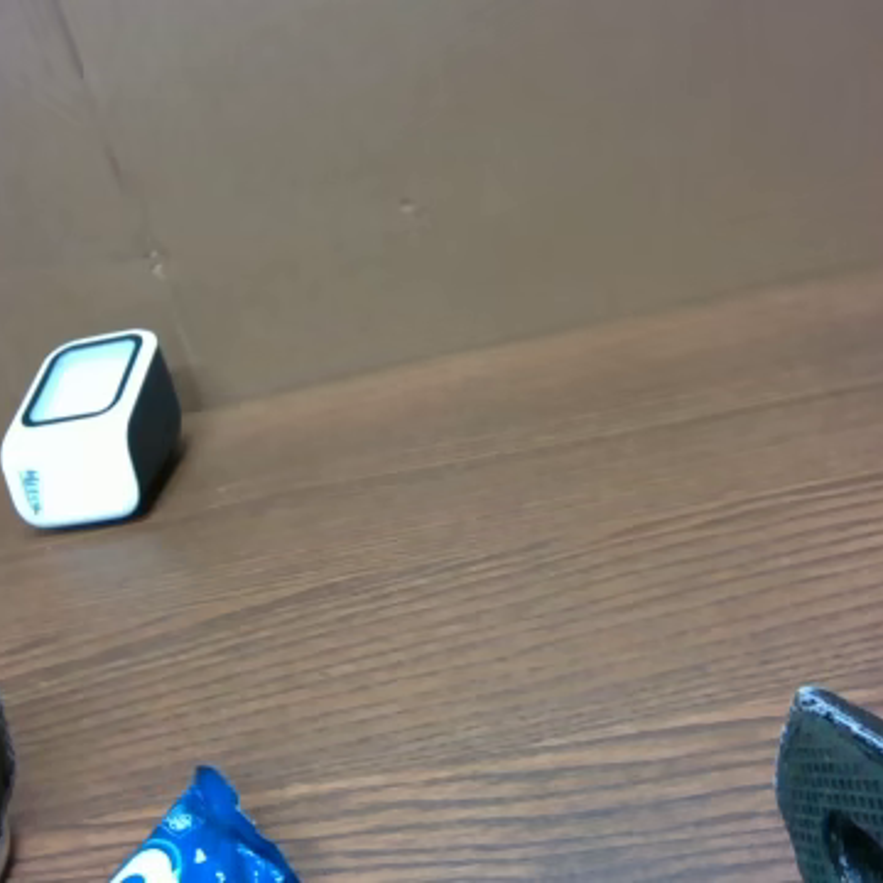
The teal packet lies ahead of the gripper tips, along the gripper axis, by 9.9 cm.
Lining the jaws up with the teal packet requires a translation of 5.8 cm to the left and 14.7 cm down.
